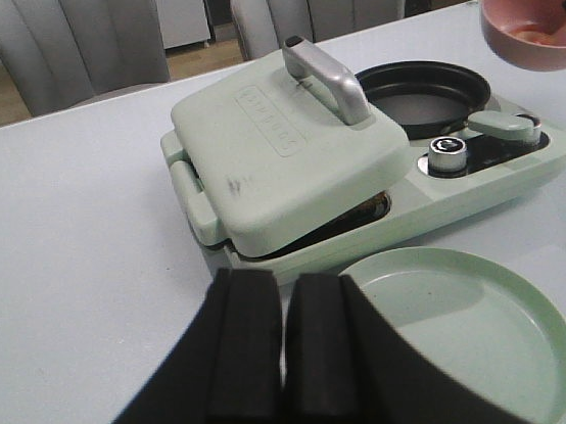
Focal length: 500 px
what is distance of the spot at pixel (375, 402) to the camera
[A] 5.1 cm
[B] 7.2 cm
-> B
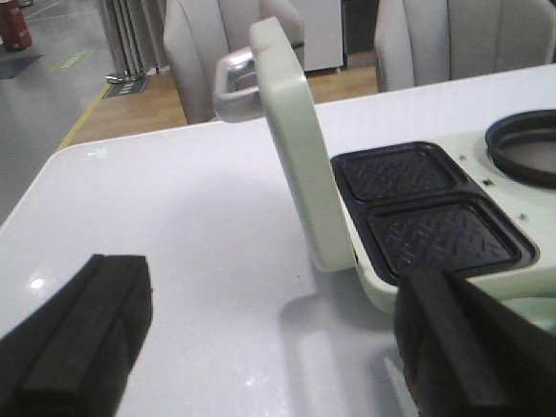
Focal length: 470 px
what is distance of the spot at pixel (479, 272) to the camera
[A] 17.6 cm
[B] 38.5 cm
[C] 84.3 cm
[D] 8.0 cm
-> B
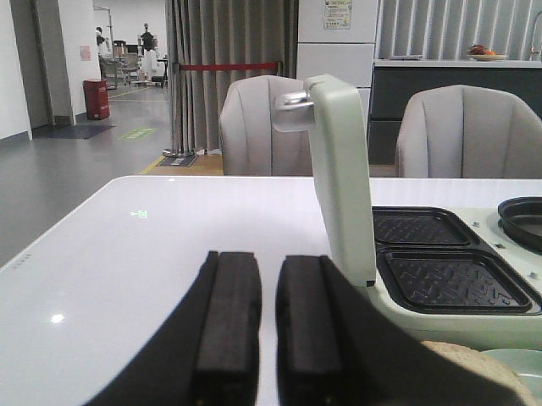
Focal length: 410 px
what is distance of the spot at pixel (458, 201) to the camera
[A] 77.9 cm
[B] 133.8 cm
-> A
